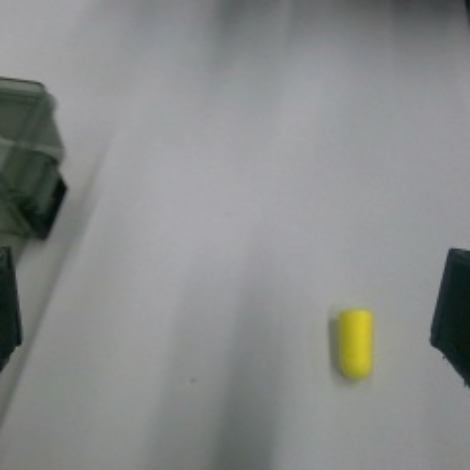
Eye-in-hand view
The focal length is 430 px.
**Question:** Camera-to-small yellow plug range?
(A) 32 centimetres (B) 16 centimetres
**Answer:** B

